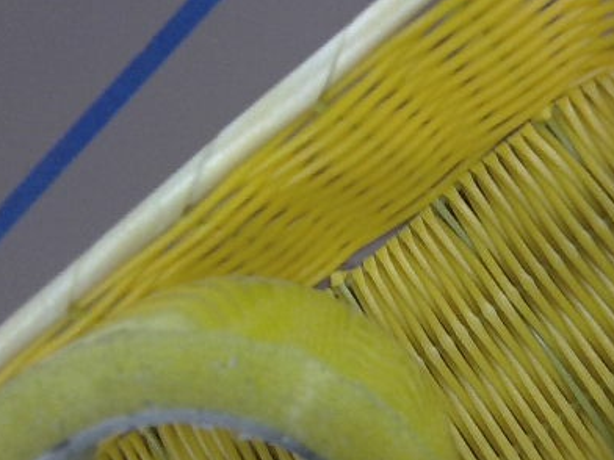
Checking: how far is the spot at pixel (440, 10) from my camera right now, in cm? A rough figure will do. 18 cm
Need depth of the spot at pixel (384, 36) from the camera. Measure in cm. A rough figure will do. 18 cm
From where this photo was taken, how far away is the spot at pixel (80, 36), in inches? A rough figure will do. 11 in
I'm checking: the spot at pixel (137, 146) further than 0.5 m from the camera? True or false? false
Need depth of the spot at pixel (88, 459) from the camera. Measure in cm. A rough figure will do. 16 cm
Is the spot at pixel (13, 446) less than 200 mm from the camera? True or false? true
